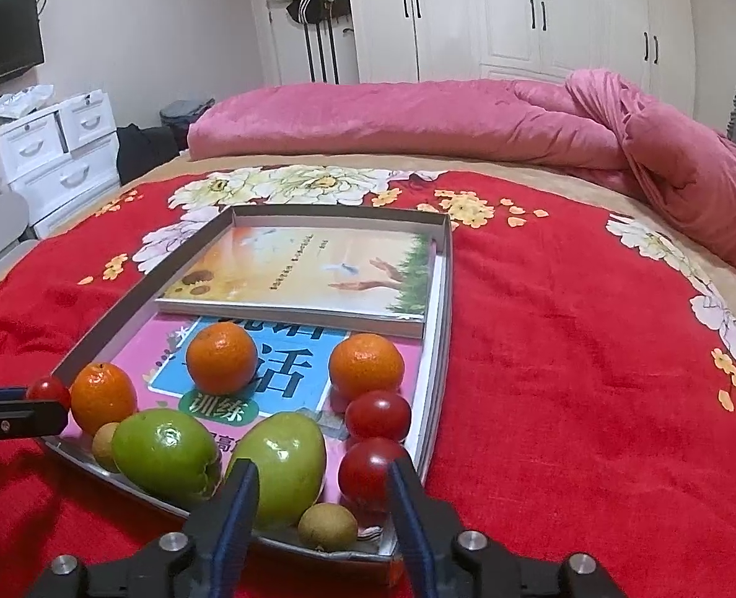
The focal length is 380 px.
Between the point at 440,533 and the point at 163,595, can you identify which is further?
the point at 440,533

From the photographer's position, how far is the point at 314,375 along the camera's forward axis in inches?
8.42

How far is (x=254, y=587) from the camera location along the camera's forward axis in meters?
0.116

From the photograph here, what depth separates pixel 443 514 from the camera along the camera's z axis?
8.1 centimetres

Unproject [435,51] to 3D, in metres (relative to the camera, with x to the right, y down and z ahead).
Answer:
(0.489, -1.676, 2.123)

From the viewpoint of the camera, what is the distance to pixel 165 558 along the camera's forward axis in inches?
2.15

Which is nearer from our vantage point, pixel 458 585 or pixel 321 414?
pixel 458 585

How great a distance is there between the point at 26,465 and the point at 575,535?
1.019 ft

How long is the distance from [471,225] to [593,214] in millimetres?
176

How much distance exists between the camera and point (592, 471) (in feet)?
0.502

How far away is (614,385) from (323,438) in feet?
0.591

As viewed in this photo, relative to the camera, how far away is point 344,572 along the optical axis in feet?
0.376

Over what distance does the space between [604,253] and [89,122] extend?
5.526ft

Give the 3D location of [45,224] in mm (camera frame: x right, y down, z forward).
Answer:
(-1141, -342, 999)

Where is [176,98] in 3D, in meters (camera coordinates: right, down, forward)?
(-1.178, -1.387, 2.029)

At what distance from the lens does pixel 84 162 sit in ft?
3.749

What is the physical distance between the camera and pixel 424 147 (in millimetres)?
660

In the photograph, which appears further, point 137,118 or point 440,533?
point 137,118

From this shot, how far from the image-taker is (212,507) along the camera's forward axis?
0.252 feet

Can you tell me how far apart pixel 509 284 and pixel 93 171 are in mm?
1597

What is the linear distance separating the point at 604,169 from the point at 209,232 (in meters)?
0.699

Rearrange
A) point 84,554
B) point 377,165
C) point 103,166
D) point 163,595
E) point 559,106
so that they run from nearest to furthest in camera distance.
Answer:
1. point 163,595
2. point 84,554
3. point 377,165
4. point 559,106
5. point 103,166

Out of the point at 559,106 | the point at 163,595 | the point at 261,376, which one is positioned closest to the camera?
the point at 163,595
